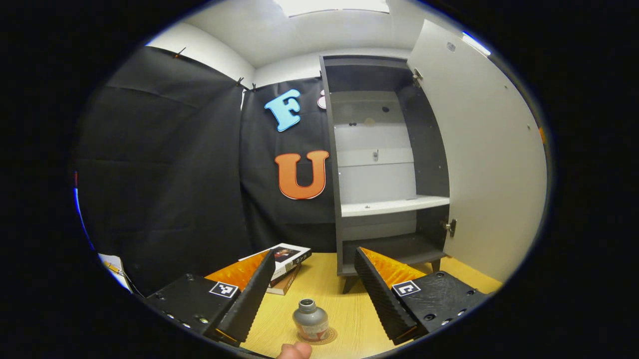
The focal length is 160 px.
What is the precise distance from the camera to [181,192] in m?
0.579

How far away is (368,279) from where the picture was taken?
0.100 m

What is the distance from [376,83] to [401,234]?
2.547 ft

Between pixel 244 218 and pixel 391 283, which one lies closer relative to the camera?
pixel 391 283

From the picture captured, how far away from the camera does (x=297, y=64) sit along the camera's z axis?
145.5 cm

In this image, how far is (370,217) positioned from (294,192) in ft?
1.396

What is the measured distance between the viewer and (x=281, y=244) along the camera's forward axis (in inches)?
26.07

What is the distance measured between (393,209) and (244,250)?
861mm

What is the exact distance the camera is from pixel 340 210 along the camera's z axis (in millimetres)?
381

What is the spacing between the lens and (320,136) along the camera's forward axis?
34.82 inches

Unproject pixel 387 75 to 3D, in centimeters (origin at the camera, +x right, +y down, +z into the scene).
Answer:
(28.8, -49.2, 47.6)

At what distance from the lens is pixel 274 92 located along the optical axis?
101.5 cm

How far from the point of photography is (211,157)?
741mm

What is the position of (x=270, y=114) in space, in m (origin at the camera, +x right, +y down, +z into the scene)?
(-0.321, -0.511, 0.976)

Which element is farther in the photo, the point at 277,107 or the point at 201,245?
the point at 277,107

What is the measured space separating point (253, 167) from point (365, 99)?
741mm

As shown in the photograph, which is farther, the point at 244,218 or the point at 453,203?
the point at 244,218
